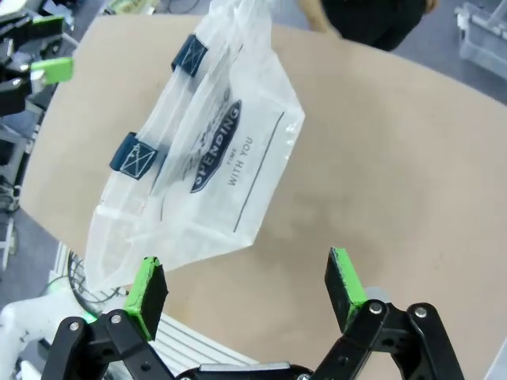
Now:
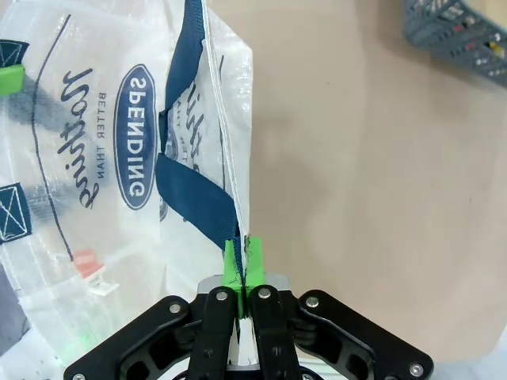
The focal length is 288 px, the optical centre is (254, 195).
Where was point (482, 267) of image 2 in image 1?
[451, 319]
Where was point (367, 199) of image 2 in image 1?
[342, 232]
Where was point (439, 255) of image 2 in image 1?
[405, 296]
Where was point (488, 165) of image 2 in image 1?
[464, 221]
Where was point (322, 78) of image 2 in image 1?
[320, 132]
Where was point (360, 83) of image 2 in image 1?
[349, 139]
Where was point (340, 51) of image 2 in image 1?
[337, 112]
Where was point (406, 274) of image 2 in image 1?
hidden
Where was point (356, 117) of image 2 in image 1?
[342, 165]
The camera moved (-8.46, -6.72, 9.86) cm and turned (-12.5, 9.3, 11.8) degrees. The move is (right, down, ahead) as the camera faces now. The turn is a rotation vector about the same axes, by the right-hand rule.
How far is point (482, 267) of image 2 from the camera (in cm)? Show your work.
Same point in image 1: (451, 319)
Lens distortion: too large to triangulate
Depth ≈ 37.1 cm
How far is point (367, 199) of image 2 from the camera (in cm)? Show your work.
Same point in image 1: (342, 232)
Lens distortion: too large to triangulate
Depth ≈ 36.3 cm
